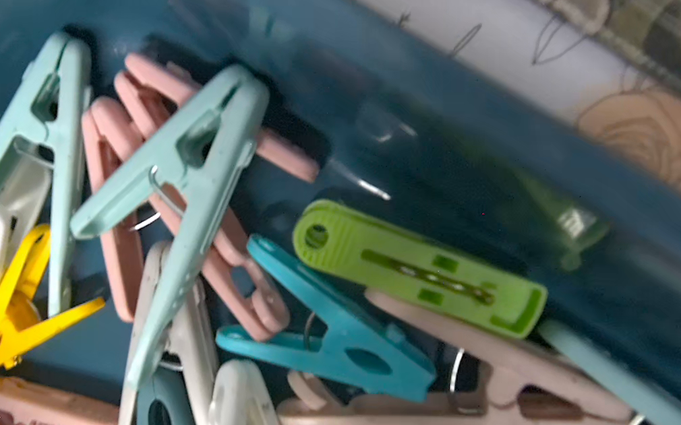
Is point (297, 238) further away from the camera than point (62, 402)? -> No
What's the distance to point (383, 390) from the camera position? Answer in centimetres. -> Approximately 11.2 cm
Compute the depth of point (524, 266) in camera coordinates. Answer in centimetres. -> Approximately 10.9 cm
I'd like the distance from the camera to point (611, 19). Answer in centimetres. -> Approximately 11.3 cm
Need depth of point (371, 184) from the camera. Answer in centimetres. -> Approximately 11.9 cm
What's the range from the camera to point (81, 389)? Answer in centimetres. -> Approximately 13.4 cm
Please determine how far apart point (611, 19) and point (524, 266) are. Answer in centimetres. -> Approximately 5.0 cm
